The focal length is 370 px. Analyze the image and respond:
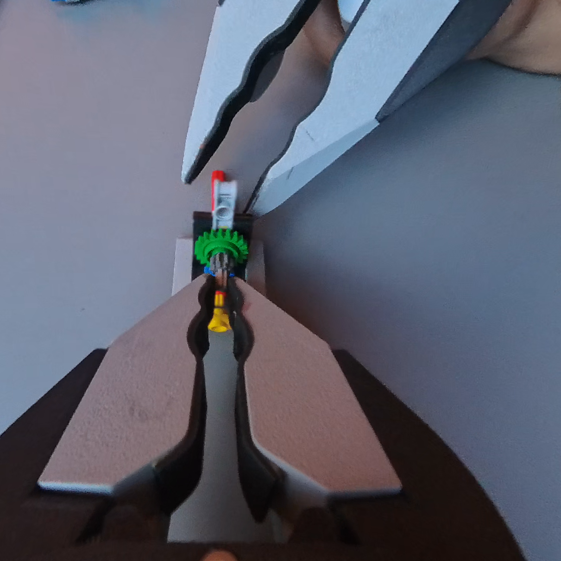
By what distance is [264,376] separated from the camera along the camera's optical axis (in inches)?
3.37

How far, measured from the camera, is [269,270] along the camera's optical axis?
182mm

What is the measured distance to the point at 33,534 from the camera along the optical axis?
49 mm

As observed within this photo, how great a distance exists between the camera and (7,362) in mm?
136

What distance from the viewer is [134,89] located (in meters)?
0.207

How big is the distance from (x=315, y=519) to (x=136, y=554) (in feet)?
0.091

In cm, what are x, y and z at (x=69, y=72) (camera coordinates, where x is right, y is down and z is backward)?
(-11.8, -11.3, -20.1)

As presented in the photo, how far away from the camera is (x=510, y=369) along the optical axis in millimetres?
190

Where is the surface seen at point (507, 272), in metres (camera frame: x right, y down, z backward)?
(0.111, -0.002, -0.213)

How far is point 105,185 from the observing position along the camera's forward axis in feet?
0.589

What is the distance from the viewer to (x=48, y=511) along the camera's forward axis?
0.170 feet

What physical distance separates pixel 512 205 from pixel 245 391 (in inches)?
8.19

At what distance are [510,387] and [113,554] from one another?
0.189 m

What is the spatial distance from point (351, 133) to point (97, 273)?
0.397ft

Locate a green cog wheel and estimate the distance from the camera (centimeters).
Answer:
(221, 248), 14.7 centimeters
